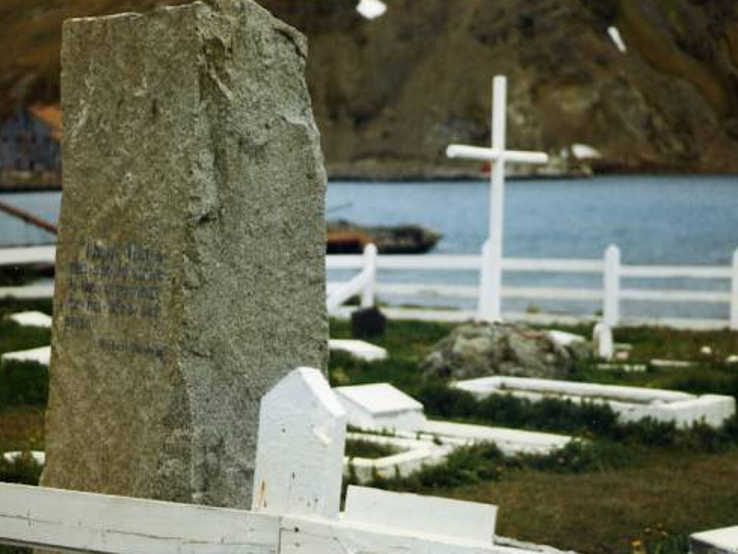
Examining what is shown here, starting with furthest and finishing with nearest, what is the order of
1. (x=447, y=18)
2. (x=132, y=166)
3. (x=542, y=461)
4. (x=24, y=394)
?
(x=447, y=18)
(x=24, y=394)
(x=542, y=461)
(x=132, y=166)

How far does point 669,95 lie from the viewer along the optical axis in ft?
57.6

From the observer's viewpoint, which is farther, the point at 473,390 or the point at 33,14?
the point at 33,14

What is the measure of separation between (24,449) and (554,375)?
4817 millimetres

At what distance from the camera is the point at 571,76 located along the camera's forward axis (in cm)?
1869

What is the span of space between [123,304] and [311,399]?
71.3 inches

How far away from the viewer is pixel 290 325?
4.46m

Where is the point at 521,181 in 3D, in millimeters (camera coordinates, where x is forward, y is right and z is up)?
(21005, 2459, 1534)

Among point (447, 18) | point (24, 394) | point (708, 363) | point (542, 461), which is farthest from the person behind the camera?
point (447, 18)

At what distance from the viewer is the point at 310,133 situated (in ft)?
14.8

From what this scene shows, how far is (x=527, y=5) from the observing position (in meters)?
17.5

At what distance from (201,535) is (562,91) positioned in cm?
1690

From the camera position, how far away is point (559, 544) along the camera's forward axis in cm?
594

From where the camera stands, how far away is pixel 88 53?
4.35 m

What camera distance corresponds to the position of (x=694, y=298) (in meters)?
14.9

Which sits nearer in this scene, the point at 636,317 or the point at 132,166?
the point at 132,166

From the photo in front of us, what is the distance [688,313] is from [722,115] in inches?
221

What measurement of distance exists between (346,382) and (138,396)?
229 inches

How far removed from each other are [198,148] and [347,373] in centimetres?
641

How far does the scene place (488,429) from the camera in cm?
840

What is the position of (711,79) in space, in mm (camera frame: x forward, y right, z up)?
(17033, 4473, 2582)

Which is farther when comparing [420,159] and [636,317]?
[420,159]

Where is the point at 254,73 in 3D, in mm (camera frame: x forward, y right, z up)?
(4262, -377, 670)
